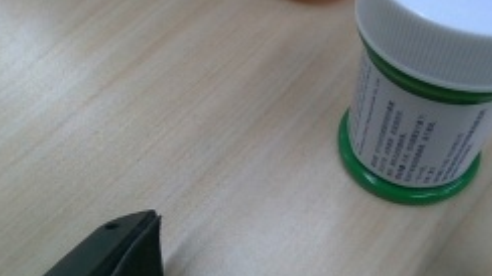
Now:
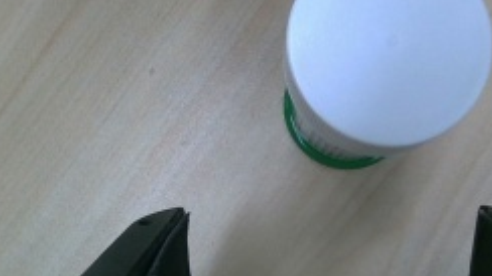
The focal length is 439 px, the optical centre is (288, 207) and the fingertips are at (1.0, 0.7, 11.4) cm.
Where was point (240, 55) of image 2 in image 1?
[289, 103]
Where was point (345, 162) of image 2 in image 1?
[420, 185]
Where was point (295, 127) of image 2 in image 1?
[355, 152]
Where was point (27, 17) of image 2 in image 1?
[77, 77]
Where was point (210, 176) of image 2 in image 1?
[254, 215]
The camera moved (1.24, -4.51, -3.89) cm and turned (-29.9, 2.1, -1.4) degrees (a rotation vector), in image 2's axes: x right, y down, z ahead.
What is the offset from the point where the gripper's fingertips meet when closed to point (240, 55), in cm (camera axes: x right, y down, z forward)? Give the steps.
Match in image 1: (289, 103)
Lens distortion: small
Corrected for the turn = (289, 103) rotated by (29.9, -2.1, 1.4) degrees = (277, -206)
Parallax in y = -206 - 55 = -261 px
Pixels from centre = -206 - 207 = -413 px
Depth = (focal length * move down - pixels from centre * move ahead) / parallax = (439 * (-4.51) - (-413) * (-3.89)) / (-261) = (-1979.89 - 1606.57) / (-261) = -3586.46 / (-261) = 13.7 cm
Right of the camera = (x - centre x) * depth / focal length = (240 - 288) * 13.7 / 439 = -1.5 cm
Down from the camera = (y - centre y) * depth / focal length = (55 - 207) * 13.7 / 439 = -4.7 cm
Offset = (right, down, depth) - fingertips = (-1.5, -4.7, 13.7) - (1.0, 0.7, 11.4) = (-2.5, -5.4, 2.3) cm
Between the fingers? no
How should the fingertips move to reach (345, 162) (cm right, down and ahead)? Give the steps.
Match in image 1: (420, 185)
Lens distortion: small
Corrected for the turn = (420, 185) rotated by (29.9, -2.1, 1.4) degrees = (429, -70)
Parallax in y = -70 - 162 = -232 px
Pixels from centre = -70 - 207 = -277 px
Depth = (focal length * move down - pixels from centre * move ahead) / parallax = (439 * (-4.51) - (-277) * (-3.89)) / (-232) = (-1979.89 - 1077.53) / (-232) = -3057.42 / (-232) = 13.2 cm
Right of the camera = (x - centre x) * depth / focal length = (345 - 288) * 13.2 / 439 = 1.7 cm
Down from the camera = (y - centre y) * depth / focal length = (162 - 207) * 13.2 / 439 = -1.4 cm
Offset = (right, down, depth) - fingertips = (1.7, -1.4, 13.2) - (1.0, 0.7, 11.4) = (0.7, -2.1, 1.8) cm
Between the fingers? no
